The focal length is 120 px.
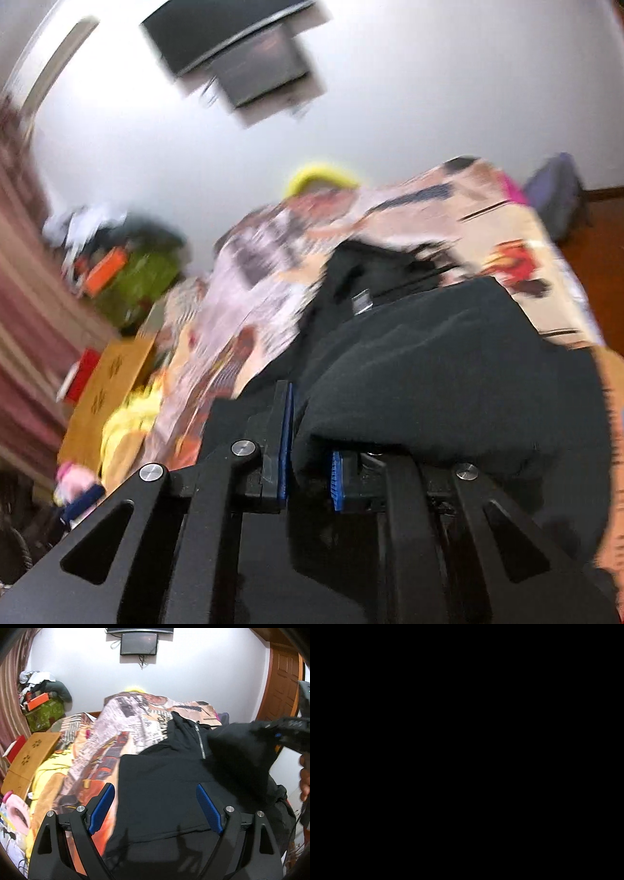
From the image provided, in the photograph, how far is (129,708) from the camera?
572mm

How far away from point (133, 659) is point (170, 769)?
4.334ft

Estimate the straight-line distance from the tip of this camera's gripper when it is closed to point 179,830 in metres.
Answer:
0.129

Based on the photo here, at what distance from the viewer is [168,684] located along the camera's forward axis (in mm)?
1259

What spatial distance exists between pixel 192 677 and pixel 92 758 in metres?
1.421

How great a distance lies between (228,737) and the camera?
8.66 inches

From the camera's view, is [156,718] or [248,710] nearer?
[156,718]

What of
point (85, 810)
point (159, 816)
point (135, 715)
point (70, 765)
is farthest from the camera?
point (135, 715)

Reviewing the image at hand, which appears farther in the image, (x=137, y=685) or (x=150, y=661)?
(x=137, y=685)

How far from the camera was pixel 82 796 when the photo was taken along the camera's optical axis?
0.283 metres

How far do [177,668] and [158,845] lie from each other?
1.516 meters

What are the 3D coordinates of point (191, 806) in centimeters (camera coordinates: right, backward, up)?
(7.6, -22.3, -11.1)

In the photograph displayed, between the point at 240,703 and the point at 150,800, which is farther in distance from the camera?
the point at 240,703

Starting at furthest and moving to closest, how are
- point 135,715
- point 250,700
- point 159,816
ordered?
1. point 250,700
2. point 135,715
3. point 159,816

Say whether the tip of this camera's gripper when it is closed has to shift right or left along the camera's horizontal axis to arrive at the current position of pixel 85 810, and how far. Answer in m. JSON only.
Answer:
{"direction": "left", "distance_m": 0.048}

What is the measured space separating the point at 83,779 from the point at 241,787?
0.464m

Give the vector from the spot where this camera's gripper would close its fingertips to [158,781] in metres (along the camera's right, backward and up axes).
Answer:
(0.008, -0.147, -0.033)

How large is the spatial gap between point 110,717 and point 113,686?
3.198ft

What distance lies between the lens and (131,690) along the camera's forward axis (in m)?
1.266

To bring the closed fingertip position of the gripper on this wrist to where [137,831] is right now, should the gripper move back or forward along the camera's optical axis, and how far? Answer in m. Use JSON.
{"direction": "forward", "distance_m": 0.058}

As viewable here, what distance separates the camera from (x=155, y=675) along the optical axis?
3.830 feet

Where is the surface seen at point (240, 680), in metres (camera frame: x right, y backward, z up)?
(1.248, -1.170, 1.075)

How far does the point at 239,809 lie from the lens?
0.615 feet

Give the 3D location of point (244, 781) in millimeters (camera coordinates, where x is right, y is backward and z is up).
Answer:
(210, -217, -68)

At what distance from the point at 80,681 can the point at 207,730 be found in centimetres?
150.6

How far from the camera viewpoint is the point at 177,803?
232mm

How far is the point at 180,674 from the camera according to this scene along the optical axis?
1.171 meters
